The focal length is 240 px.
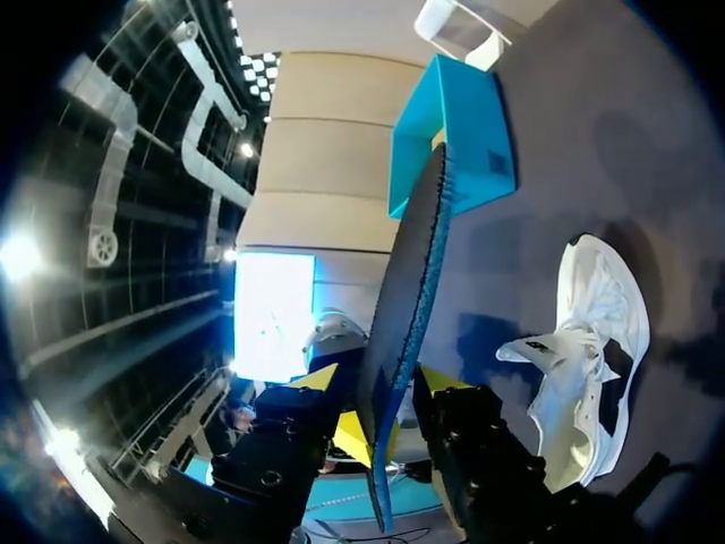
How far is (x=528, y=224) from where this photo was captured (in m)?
0.321

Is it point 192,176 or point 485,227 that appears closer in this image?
point 485,227

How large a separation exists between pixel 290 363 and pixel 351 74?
2.817 meters

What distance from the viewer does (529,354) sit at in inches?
5.02

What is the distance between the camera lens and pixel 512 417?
0.306 m

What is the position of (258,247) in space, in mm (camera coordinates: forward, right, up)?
(1722, -953, 248)

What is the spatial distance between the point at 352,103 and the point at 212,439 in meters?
7.488

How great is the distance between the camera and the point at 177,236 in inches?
137.79

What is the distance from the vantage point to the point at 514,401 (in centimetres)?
31.2

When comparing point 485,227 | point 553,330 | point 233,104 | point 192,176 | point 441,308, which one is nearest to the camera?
point 553,330

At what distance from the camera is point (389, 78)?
1859 mm

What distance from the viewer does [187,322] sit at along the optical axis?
3961 millimetres

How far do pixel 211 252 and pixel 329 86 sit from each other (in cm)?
473.9

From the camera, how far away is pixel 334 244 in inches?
73.78

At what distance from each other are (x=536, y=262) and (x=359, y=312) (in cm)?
176.1

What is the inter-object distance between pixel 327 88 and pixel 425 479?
4221 mm

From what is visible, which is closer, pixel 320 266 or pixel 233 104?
pixel 320 266

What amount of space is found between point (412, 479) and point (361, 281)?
2203 mm

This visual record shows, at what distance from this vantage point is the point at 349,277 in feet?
6.292

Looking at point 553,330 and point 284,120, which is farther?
point 284,120

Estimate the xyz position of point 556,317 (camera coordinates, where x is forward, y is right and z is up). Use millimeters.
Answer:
(259, 246, -54)

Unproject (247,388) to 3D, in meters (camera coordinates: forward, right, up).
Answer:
(5.773, -3.885, -3.241)

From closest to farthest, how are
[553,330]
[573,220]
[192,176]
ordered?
1. [573,220]
2. [553,330]
3. [192,176]
